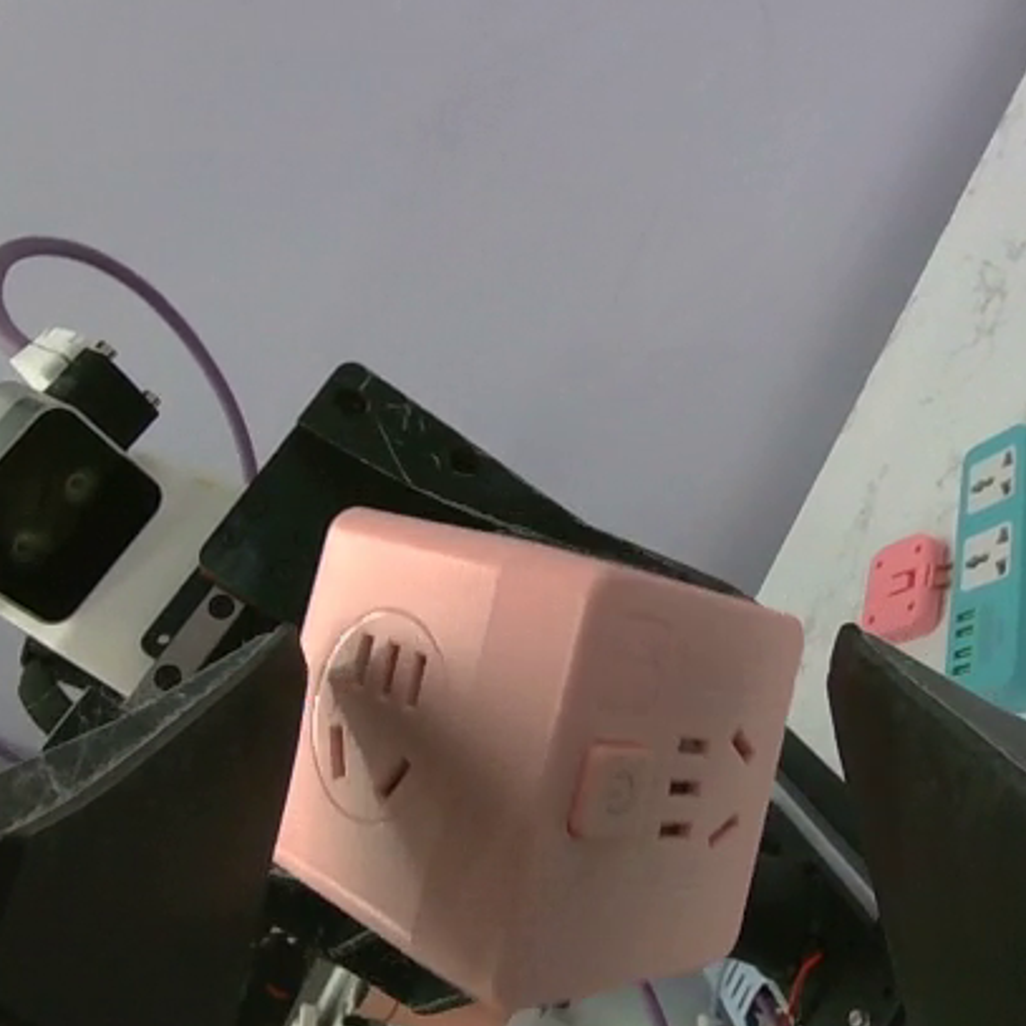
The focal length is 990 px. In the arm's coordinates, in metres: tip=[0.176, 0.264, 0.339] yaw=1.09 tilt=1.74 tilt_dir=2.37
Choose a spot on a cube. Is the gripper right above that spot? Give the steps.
Cube: at (535, 770)
Spot straight below the gripper: (565, 653)
Gap right in the image ≈ -0.001 m
Gap up in the image ≈ -0.026 m
Image right, in the arm's axes = (cos(yaw), sin(yaw)) = (cos(1.09), sin(1.09)) = (0.462, 0.887)
Image up, in the arm's axes = (-sin(yaw), cos(yaw)) = (-0.887, 0.462)
Move = gap right × image right + gap up × image up = -0.001 × (0.462, 0.887) + (-0.026) × (-0.887, 0.462) = (0.023, -0.013) m
Goal = tip + move = (0.176, 0.264) + (0.023, -0.013) = (0.199, 0.251) m
Distance to move = √(0.023² + (-0.013)²) = 0.026 m
Lined up (within 0.02 m)? 0.026 ≥ 0.02, so no
